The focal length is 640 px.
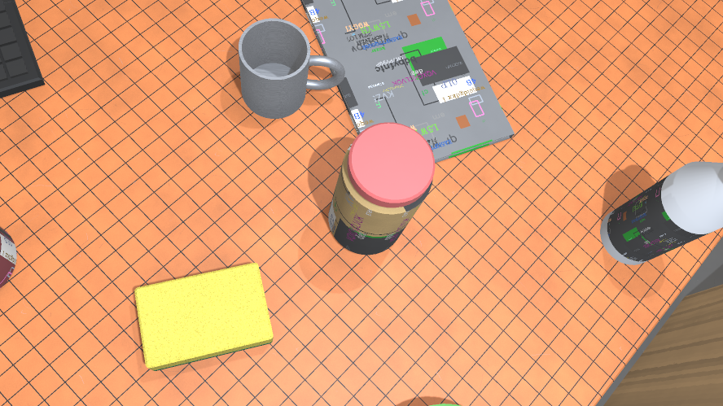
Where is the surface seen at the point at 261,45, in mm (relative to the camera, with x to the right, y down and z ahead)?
(-100, -158, 641)

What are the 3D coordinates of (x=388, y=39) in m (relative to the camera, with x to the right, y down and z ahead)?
(0.030, -0.179, 0.699)

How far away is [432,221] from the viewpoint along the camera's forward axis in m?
0.646

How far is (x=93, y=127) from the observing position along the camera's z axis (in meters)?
0.630

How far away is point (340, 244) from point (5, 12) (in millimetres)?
409

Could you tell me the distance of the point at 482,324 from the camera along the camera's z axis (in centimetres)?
61.8

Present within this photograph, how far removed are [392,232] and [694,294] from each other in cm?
111.4

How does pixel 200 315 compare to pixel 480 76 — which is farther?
pixel 480 76

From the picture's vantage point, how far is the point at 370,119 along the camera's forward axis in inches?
26.10

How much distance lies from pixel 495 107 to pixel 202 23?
328mm

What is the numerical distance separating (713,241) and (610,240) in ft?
0.420

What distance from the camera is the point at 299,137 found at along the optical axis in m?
0.657

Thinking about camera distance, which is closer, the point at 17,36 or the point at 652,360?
the point at 17,36

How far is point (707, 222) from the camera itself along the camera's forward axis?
21.10 inches

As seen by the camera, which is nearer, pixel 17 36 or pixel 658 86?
pixel 17 36

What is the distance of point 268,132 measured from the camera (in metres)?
0.654

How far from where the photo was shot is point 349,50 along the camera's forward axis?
687 mm
